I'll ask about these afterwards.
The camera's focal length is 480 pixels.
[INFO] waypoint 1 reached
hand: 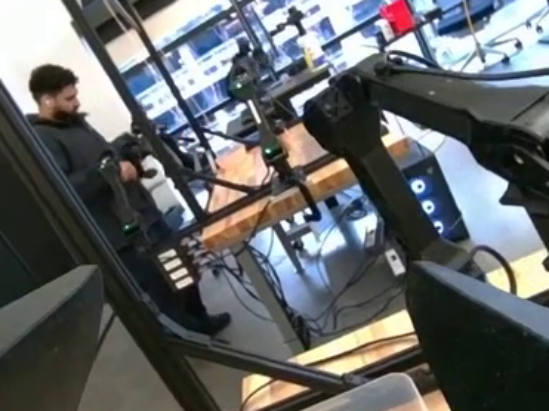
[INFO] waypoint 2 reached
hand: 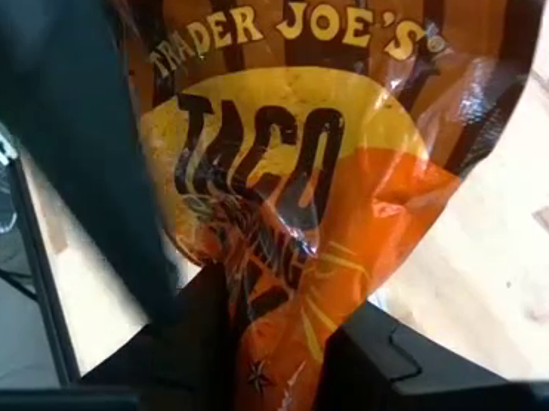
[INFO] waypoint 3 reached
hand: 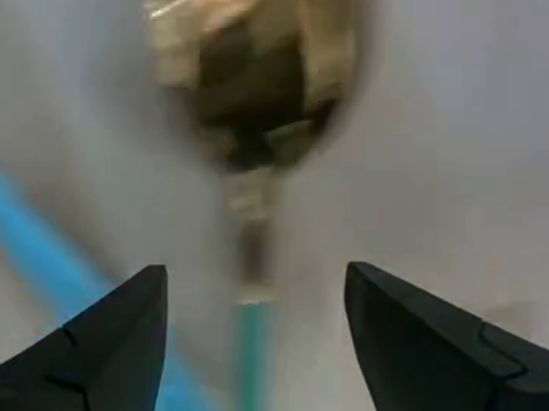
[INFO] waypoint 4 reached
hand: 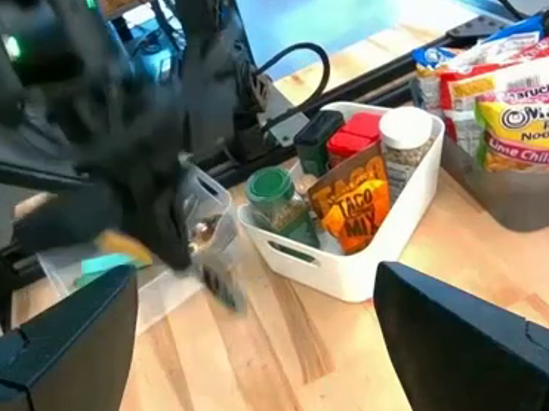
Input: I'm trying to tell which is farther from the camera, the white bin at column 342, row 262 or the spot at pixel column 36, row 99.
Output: the white bin at column 342, row 262
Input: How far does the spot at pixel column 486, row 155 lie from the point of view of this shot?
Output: about 0.47 m
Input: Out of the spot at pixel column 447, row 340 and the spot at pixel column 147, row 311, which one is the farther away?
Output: the spot at pixel column 147, row 311
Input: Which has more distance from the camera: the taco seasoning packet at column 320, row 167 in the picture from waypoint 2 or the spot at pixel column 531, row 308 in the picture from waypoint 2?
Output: the spot at pixel column 531, row 308 in the picture from waypoint 2
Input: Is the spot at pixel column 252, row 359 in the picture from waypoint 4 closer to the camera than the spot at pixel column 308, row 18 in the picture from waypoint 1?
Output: yep
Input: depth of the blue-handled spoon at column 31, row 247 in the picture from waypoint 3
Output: about 0.11 m
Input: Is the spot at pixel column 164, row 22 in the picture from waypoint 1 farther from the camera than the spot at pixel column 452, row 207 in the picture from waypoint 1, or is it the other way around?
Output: the spot at pixel column 164, row 22 in the picture from waypoint 1
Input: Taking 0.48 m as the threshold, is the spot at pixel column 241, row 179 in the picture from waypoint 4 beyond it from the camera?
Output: yep
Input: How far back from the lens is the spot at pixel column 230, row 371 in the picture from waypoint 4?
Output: about 0.44 m
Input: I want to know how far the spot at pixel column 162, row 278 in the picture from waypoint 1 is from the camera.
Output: about 1.87 m
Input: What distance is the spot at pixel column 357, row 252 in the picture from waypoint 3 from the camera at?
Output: about 0.12 m
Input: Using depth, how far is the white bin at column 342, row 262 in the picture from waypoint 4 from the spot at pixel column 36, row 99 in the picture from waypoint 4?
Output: about 0.27 m
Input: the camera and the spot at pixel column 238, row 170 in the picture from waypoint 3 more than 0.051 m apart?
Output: yep
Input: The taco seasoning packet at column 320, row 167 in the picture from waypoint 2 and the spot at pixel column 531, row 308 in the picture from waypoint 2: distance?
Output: about 0.25 m
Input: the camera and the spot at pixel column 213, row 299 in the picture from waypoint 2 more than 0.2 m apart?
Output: nope
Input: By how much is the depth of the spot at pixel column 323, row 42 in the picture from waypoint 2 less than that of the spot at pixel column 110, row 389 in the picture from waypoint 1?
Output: 2.66 m
